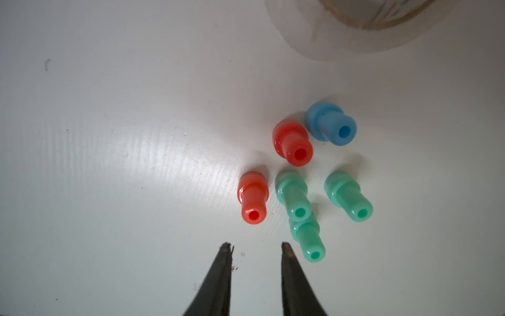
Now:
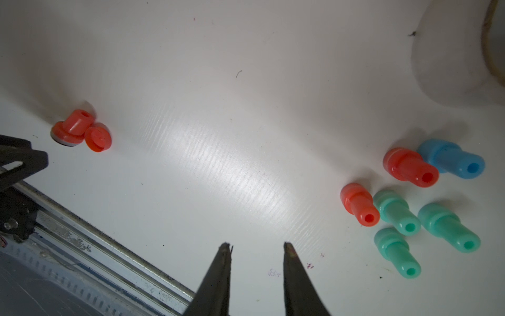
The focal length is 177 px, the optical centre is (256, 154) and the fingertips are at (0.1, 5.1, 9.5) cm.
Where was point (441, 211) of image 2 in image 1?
[340, 180]
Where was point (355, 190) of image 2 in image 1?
[248, 181]
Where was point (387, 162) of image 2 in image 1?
[273, 141]
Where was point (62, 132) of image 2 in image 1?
out of view
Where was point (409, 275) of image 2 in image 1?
[313, 259]
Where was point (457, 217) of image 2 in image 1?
[355, 182]
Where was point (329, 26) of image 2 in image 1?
out of view
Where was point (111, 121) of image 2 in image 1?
out of view
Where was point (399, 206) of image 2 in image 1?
[292, 189]
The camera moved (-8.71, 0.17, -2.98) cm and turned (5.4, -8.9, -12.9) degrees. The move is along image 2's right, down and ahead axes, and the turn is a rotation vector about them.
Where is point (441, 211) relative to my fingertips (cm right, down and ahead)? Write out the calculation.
In image 1: (340, 180)
Lens distortion: small
Corrected for the turn = (340, 180) rotated by (-5.4, 8.9, 12.9) degrees = (368, 224)
Shift in x = 368 - 441 = -73 px
Pixels from centre = 368 - 256 = 112 px
Depth = (focal length × move right - pixels from centre × move ahead) / shift = (177 × (-8.71) - 112 × (-2.98)) / (-73) = (-1541.67 - (-333.76)) / (-73) = -1207.91 / (-73) = 16.5 cm
Right of the camera ≈ 17.3 cm
Down from the camera ≈ 5.0 cm
Offset = (right, down, depth) - fingertips = (17.3, 5.0, 16.5) - (0.1, 5.1, 9.5) = (17.2, -0.1, 7.0) cm
Between the fingers? no
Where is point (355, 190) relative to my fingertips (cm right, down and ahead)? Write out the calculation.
In image 1: (248, 181)
Lens distortion: small
Corrected for the turn = (248, 181) rotated by (-5.4, 8.9, 12.9) degrees = (268, 199)
Shift in x = 268 - 355 = -87 px
Pixels from centre = 268 - 256 = 12 px
Depth = (focal length × move right - pixels from centre × move ahead) / shift = (177 × (-8.71) - 12 × (-2.98)) / (-87) = (-1541.67 - (-35.76)) / (-87) = -1505.91 / (-87) = 17.3 cm
Right of the camera ≈ 9.7 cm
Down from the camera ≈ 3.3 cm
Offset = (right, down, depth) - fingertips = (9.7, 3.3, 17.3) - (0.1, 5.1, 9.5) = (9.6, -1.8, 7.8) cm
Between the fingers? no
